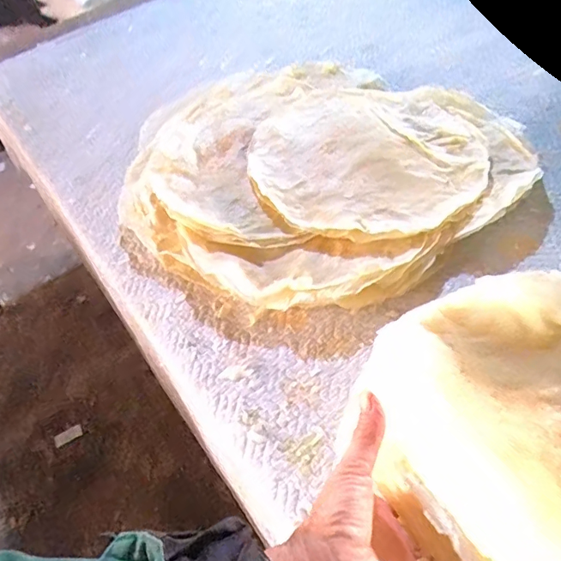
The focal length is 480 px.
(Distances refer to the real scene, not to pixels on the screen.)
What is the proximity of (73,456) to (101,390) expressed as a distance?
0.22 metres

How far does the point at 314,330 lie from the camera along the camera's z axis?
631 mm

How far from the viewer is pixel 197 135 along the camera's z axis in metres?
0.84

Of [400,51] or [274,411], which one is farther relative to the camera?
[400,51]

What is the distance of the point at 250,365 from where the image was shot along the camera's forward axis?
1.994 feet

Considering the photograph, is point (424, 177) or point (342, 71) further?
point (342, 71)

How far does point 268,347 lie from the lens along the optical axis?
623 millimetres

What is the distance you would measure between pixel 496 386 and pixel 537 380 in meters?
0.05

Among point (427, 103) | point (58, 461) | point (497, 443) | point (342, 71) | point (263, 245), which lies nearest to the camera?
point (497, 443)

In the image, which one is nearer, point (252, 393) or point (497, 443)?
point (497, 443)

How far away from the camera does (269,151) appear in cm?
78.7

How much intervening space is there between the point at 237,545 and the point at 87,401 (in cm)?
155.3

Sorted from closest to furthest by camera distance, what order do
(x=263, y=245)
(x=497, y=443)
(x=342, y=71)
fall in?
(x=497, y=443) < (x=263, y=245) < (x=342, y=71)

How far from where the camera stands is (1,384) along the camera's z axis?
1672 millimetres

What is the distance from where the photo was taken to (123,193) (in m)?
0.85

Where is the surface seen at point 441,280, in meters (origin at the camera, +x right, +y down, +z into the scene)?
(0.213, -0.001, 0.641)

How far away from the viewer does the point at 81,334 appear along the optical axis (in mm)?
1738

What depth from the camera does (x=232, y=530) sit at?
263mm

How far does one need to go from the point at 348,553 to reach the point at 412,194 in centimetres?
53.6

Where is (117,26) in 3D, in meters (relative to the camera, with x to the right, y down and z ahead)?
(-0.371, -0.577, 1.098)

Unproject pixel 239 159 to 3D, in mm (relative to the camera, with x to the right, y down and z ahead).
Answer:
(-67, -198, 793)

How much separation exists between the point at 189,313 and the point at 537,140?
638 mm

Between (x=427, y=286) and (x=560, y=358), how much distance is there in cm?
20.9
